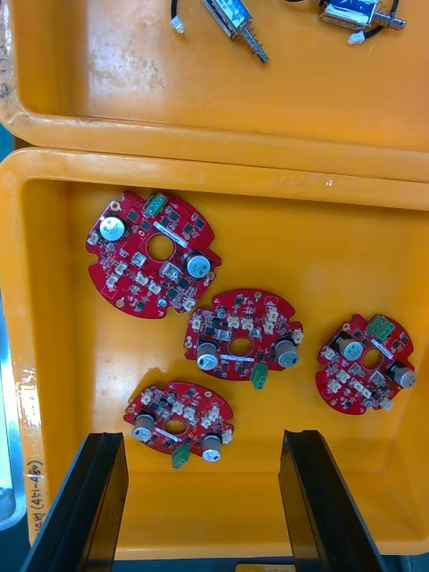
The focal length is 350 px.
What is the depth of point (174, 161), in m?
0.180
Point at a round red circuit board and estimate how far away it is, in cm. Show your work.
Pixel: (264, 320)
Endpoints: (189, 319), (295, 349)
Size in pixels = sqrt((295 - 189)^2 + (349 - 319)^2) = 110 px
Real size ≈ 8.6 cm
Distance = focal length * real size / size in pixels = 350 * 8.6 / 110 = 27.4 cm
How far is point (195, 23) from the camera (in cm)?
21.4
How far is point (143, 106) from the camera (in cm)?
22.8
